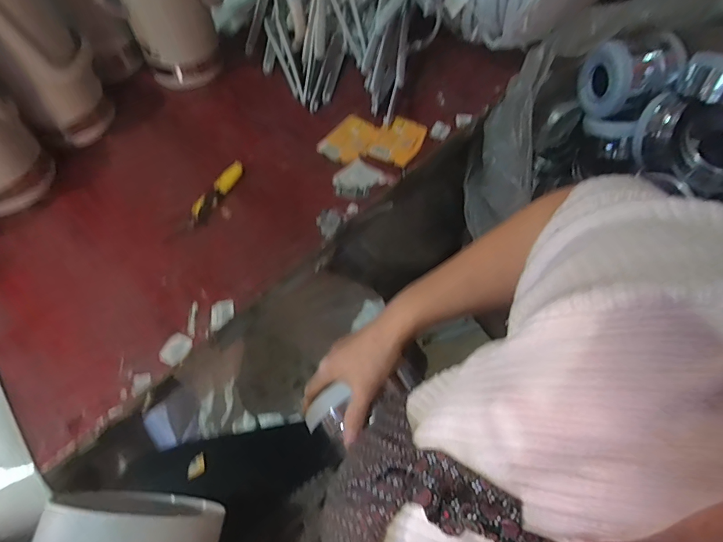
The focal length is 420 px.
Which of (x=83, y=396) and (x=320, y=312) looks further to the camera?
(x=320, y=312)

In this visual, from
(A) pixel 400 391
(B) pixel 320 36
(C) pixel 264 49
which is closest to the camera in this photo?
(A) pixel 400 391

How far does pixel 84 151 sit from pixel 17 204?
128 millimetres

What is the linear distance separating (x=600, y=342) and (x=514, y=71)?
70.6cm

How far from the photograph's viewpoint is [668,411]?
0.151 m

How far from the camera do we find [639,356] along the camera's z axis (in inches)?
6.30

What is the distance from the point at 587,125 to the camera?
2.851 feet

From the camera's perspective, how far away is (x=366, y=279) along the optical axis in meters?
1.133

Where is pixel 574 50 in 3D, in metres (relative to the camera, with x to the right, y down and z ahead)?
(0.394, -0.409, 0.773)

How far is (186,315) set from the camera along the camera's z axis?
1.786 ft

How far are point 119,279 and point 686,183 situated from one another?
93.1 cm

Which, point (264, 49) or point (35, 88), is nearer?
point (35, 88)

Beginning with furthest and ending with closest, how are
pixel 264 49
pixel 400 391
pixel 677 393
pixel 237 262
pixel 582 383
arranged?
pixel 264 49 > pixel 237 262 > pixel 400 391 > pixel 582 383 > pixel 677 393

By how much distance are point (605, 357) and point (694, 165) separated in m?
0.737

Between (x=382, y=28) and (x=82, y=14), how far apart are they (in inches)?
18.20

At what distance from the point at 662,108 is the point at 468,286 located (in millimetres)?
631

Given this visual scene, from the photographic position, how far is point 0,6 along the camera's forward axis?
0.528 metres

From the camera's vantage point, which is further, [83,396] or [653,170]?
[653,170]

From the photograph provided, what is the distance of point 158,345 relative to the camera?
0.527 m

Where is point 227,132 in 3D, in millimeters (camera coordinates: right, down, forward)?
(-222, -230, 703)

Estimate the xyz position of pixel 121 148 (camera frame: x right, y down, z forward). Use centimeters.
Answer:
(-39.3, -20.0, 69.5)

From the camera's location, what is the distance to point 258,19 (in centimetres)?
83.0

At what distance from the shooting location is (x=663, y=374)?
0.504 ft
